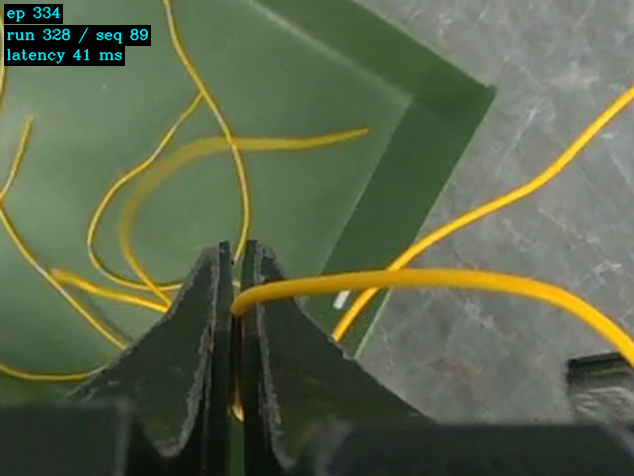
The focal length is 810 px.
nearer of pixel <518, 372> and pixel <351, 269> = pixel <351, 269>
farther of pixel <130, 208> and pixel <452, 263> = pixel <452, 263>
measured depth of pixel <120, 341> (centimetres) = 32
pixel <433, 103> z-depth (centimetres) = 33
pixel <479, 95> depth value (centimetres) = 30
